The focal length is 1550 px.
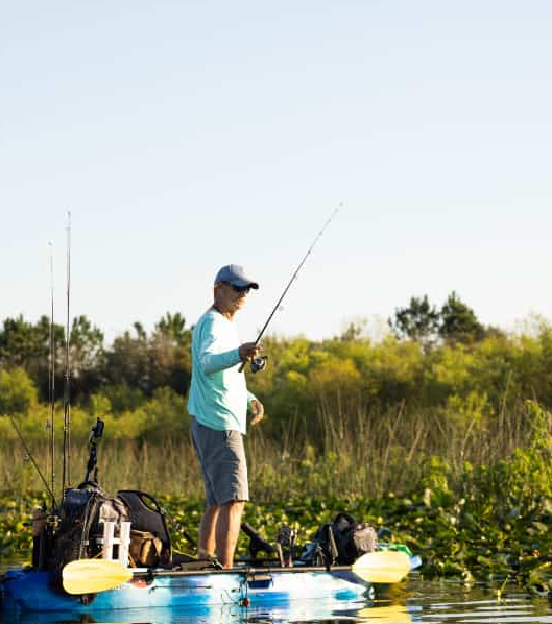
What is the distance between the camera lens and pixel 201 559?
10.5m

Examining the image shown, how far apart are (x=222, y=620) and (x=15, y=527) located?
313 inches

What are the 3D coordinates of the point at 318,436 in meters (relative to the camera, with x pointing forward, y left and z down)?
(28.64, -0.79, 2.30)

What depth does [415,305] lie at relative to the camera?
70.6 meters

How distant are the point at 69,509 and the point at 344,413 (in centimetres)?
2009

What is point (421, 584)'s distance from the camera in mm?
12306

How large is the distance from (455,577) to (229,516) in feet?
9.88

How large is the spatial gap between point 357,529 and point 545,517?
314 cm

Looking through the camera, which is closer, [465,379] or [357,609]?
[357,609]

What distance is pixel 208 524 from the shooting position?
34.4ft

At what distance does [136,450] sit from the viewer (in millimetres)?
29455

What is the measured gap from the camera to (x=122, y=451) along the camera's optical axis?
86.4 ft

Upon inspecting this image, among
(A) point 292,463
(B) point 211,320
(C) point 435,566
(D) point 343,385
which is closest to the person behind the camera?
(B) point 211,320

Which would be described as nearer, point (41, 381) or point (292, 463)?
point (292, 463)

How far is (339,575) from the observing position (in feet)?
35.9

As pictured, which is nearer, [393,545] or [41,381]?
[393,545]

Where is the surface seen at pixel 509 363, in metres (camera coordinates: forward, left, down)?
(28.45, -4.26, 0.94)

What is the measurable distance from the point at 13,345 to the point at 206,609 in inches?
2223

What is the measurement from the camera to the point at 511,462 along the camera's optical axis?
1475 centimetres

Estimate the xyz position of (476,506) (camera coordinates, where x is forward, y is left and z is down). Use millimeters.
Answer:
(14667, -1885, 1832)

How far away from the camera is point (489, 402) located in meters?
26.5

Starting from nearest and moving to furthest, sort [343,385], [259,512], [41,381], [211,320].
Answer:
[211,320]
[259,512]
[343,385]
[41,381]

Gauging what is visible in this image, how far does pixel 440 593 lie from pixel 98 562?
3.22 m
